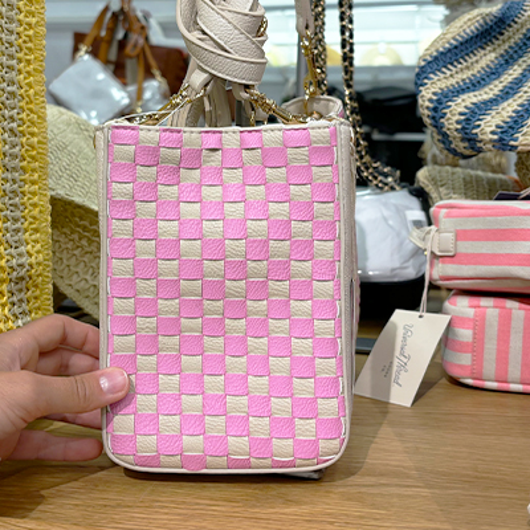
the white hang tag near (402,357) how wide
My estimate is 3.8 cm.
